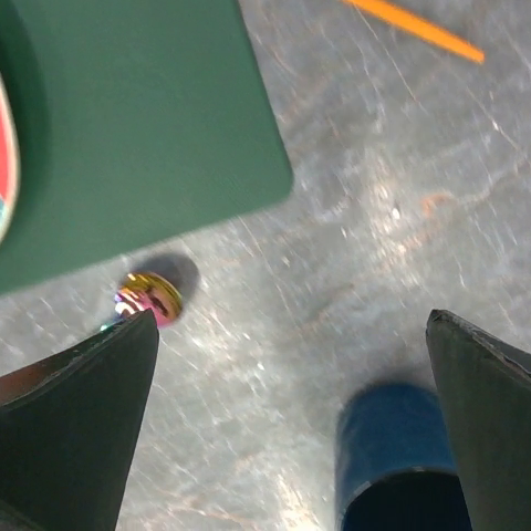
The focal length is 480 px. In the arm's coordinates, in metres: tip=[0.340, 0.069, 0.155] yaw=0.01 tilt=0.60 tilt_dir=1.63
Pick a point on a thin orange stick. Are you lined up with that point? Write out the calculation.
Thin orange stick: at (424, 28)
Going straight down, the gripper lands at: (301, 226)
Gap right in the picture ≈ 0.064 m
Gap up in the picture ≈ 0.108 m
Picture right, in the arm's axes = (cos(yaw), sin(yaw)) = (cos(0.01), sin(0.01)) = (1.000, 0.010)
Picture up, in the arm's axes = (-sin(yaw), cos(yaw)) = (-0.010, 1.000)
Move = gap right × picture right + gap up × picture up = 0.064 × (1.000, 0.010) + 0.108 × (-0.010, 1.000) = (0.063, 0.109) m
Goal = tip + move = (0.340, 0.069) + (0.063, 0.109) = (0.403, 0.178) m
Length of the move = √(0.063² + 0.109²) = 0.126 m
Lined up (within 0.02 m)? 0.126 ≥ 0.02, so no
